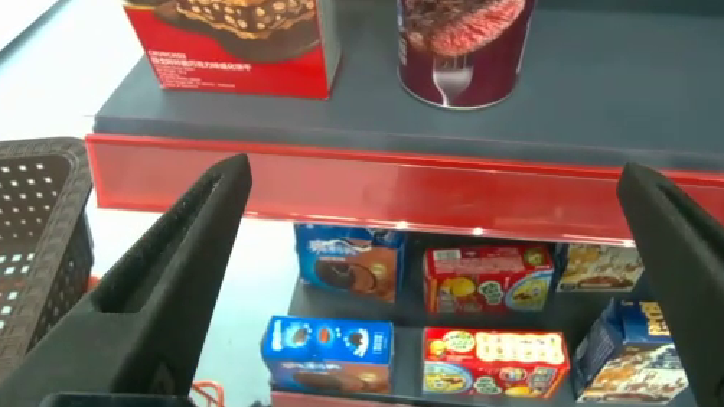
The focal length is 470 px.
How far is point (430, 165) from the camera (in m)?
0.221
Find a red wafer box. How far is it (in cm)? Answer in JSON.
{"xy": [232, 9], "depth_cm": 20.9}
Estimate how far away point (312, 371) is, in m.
0.484
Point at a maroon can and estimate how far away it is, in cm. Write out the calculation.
Location: (462, 16)
Edge pixels: (398, 22), (530, 22)
Span in the image = 530 − 398 = 132 px
Actual span ≈ 5.8 cm
Depth = focal length × actual span / span in the image = 470 × 5.8 / 132 = 20.7 cm
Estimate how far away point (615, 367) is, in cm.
43.7
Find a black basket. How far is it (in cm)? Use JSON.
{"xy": [0, 254], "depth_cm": 33.6}
